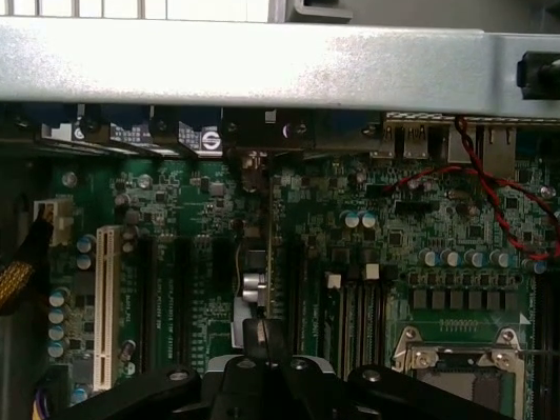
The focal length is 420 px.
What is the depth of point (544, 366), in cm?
23.1
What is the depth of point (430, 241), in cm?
23.3
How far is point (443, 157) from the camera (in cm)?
21.4
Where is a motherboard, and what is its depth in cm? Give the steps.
Pixel: (407, 281)
Edge pixels: (50, 273), (538, 292)
Apparent span = sqrt((538 - 50)^2 + (292 - 273)^2) = 488 px
True span ≈ 27.6 cm
Depth = focal length * true span / apparent span = 420 * 27.6 / 488 = 23.8 cm
